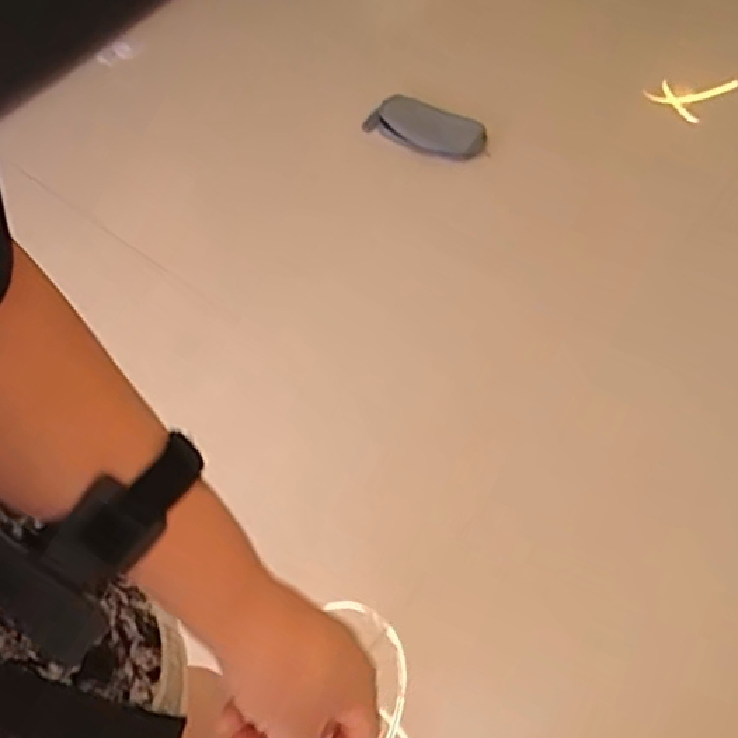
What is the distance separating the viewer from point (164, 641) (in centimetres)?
63.9

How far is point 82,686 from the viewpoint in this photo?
1.690 feet

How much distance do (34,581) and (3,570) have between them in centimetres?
1.4

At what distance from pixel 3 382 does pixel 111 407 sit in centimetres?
4.6

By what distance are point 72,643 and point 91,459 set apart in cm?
9.0

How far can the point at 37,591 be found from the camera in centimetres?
37.2

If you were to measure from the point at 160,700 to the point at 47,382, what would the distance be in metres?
0.346

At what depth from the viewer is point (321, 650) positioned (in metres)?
0.415

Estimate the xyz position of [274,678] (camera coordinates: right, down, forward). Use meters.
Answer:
(-0.045, 0.145, 0.404)

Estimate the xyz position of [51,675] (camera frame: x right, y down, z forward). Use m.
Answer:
(-0.183, 0.176, 0.493)

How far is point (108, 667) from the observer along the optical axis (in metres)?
0.556

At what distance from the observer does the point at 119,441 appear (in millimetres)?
357

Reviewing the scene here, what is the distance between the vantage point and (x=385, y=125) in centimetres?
176.1

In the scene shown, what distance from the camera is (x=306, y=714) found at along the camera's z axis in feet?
1.350

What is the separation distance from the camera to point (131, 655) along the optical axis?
0.577m

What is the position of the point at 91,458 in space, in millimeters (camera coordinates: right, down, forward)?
(-115, 37, 350)
